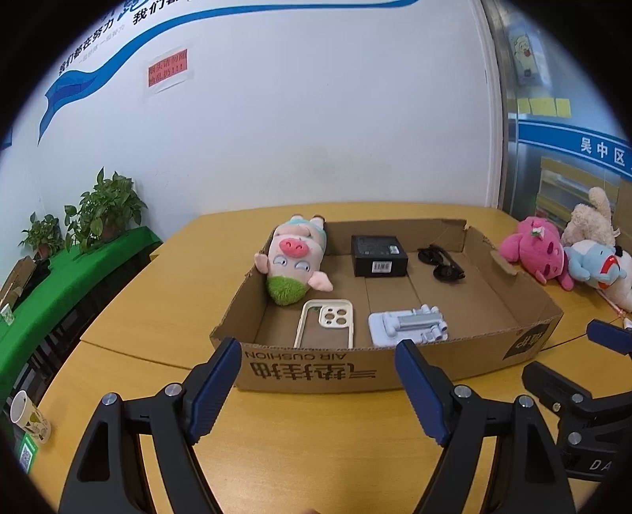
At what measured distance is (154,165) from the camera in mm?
852

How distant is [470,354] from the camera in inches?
8.32

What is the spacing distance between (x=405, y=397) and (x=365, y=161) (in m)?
0.837

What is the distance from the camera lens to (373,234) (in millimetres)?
512

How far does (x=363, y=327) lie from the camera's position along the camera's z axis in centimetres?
33.8

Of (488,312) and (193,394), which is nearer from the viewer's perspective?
(193,394)

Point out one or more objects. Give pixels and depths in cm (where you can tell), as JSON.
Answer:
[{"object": "cream phone case", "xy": [328, 322], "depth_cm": 35.2}, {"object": "black box", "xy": [378, 255], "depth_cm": 42.9}, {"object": "pale blue phone stand", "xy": [407, 326], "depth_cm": 30.4}, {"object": "shallow cardboard box", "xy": [316, 372], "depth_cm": 22.9}, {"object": "paper cup", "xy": [28, 415]}, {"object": "pig plush", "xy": [294, 261], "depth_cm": 36.8}]

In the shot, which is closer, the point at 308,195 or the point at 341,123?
the point at 341,123

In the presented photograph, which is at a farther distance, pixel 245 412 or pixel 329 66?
pixel 329 66

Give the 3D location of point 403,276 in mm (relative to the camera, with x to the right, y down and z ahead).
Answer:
(165, 4, 444)

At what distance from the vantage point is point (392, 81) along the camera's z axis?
66.8cm

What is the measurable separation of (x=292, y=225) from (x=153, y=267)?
454 mm

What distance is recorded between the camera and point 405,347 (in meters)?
0.098

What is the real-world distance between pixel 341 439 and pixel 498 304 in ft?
1.137

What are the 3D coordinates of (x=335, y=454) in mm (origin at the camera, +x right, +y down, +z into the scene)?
(18, 180, 193)

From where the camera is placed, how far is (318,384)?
24.2 cm

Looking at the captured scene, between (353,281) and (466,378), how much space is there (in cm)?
26.0

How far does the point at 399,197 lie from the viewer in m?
0.912
